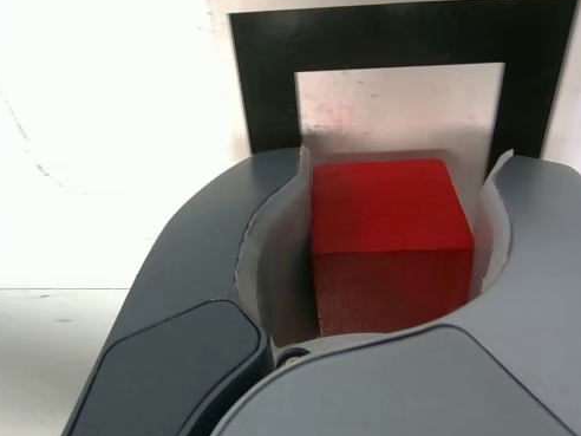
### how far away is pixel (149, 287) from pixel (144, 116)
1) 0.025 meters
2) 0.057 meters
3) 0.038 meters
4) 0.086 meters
4

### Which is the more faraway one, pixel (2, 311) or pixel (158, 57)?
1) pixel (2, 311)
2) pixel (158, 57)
1

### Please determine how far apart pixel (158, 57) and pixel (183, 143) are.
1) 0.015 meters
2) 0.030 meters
2

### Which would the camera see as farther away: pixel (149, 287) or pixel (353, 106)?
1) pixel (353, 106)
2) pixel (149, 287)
1

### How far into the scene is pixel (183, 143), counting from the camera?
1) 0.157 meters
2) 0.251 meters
1

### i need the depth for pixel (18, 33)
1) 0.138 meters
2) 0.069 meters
1

